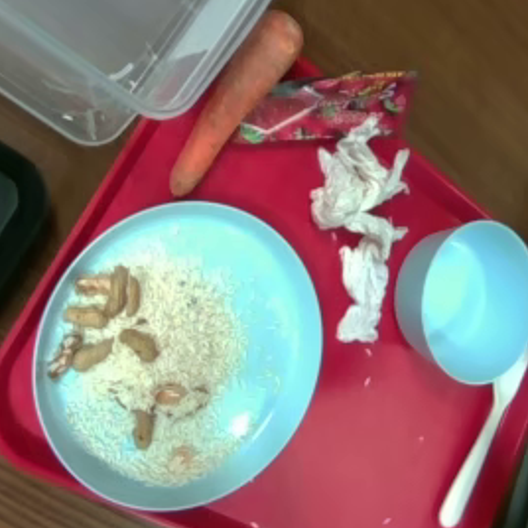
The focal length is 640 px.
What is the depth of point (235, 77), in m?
0.392
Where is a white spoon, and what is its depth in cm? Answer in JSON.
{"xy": [462, 481], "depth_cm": 50.6}
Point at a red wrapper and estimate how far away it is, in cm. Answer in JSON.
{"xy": [314, 109], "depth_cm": 43.6}
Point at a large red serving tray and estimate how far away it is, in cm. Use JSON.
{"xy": [361, 473], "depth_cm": 46.7}
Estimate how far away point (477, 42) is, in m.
0.538
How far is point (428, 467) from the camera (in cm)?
49.7
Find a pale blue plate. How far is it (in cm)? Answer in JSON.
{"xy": [207, 231], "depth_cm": 40.5}
